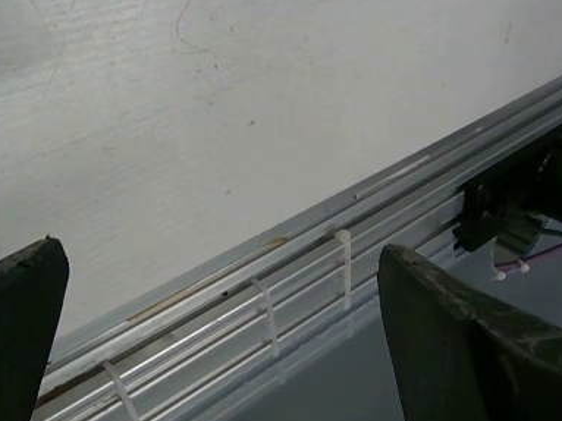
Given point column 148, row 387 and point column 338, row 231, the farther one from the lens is point column 338, row 231.
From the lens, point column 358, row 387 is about 49.0 centimeters away.
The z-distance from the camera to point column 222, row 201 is 29.7 centimeters.
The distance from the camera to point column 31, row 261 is 12.5 centimeters.
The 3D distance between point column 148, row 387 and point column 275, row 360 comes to 9.7 centimeters.
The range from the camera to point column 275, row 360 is 39.5 centimeters.
